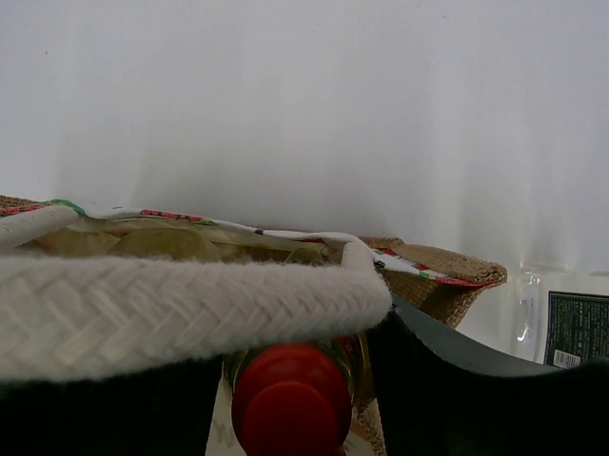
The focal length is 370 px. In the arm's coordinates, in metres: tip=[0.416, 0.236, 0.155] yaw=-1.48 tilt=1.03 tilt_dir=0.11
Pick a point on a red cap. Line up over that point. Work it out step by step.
Red cap: at (290, 398)
Where the gripper would land: (302, 286)
Offset right in the image ~ 0.003 m
Offset up in the image ~ -0.025 m
Image right, in the arm's axes = (cos(yaw), sin(yaw)) = (cos(-1.48), sin(-1.48)) = (0.091, -0.996)
Image up, in the arm's axes = (-sin(yaw), cos(yaw)) = (0.996, 0.091)
Move = offset right * image right + offset up * image up = 0.003 * (0.091, -0.996) + (-0.025) * (0.996, 0.091) = (-0.025, -0.005) m
New position = tip + move = (0.416, 0.236) + (-0.025, -0.005) = (0.391, 0.231) m
Length of the move = sqrt((-0.025)**2 + (-0.005)**2) = 0.025 m
Lined up before the move (within 0.02 m)? 0.025 >= 0.02, so no
